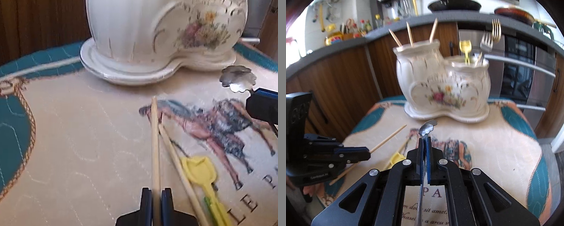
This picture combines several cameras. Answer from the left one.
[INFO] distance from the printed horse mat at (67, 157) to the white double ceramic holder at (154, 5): 13 centimeters
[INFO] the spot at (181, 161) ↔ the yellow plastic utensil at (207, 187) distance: 3 centimeters
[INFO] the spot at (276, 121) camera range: 14 centimeters
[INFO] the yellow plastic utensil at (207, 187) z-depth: 15 centimeters
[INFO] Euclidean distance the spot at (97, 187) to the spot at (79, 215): 2 centimeters
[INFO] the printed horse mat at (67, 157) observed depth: 16 centimeters
